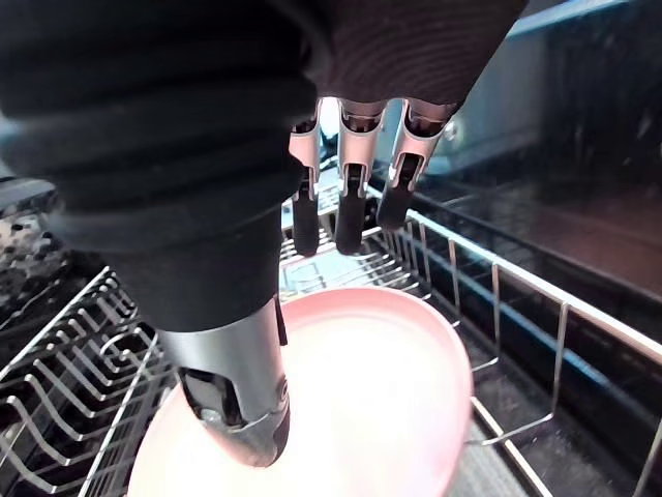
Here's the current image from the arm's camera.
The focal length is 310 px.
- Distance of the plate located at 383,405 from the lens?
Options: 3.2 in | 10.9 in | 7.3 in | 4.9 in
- 7.3 in
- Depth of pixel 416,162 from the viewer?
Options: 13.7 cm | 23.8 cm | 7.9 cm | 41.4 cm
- 13.7 cm
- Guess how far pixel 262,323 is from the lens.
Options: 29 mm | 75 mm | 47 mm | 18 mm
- 75 mm
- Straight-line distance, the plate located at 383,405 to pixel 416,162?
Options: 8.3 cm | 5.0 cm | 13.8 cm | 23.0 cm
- 13.8 cm
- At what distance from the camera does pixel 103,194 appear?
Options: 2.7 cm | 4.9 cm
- 4.9 cm
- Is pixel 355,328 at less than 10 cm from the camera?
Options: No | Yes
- No
